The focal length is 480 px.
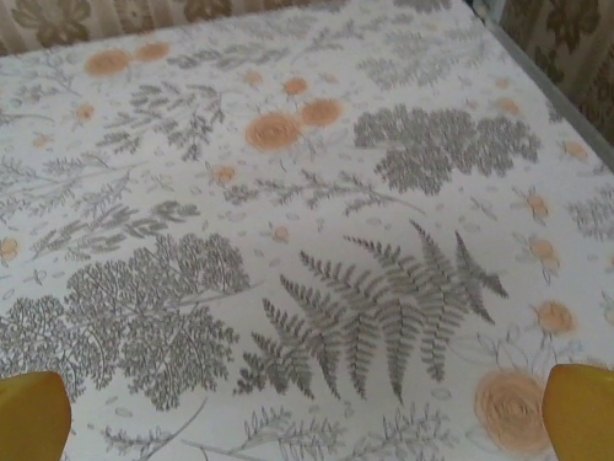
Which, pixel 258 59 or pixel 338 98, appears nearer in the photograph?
pixel 338 98

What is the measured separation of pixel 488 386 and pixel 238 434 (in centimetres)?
12.5

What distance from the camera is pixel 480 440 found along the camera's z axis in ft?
0.746

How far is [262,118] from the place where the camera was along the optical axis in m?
0.366

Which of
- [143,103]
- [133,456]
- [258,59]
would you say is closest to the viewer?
[133,456]

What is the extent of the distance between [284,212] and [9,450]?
0.241 meters

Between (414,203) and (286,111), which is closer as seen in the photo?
(414,203)

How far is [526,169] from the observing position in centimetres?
32.4

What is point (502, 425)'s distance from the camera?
0.756 feet

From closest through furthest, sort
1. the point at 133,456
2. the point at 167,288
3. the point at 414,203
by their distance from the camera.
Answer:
the point at 133,456 → the point at 167,288 → the point at 414,203

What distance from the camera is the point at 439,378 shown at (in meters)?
0.245

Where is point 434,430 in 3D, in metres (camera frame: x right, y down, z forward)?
(0.060, 0.094, 0.231)

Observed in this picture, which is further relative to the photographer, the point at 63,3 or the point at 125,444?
the point at 63,3

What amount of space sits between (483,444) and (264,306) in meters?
0.128

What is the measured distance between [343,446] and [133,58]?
14.34 inches

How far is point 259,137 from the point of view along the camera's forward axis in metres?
0.354

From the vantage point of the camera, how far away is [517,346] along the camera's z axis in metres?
0.253

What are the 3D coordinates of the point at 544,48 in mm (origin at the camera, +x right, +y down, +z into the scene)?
(227, -174, 450)

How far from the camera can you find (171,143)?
0.354 meters

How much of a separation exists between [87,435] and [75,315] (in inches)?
2.72

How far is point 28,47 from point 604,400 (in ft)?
1.733

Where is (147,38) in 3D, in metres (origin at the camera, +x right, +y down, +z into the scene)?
(-0.149, -0.179, 0.437)

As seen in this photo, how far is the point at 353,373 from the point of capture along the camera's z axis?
248 mm
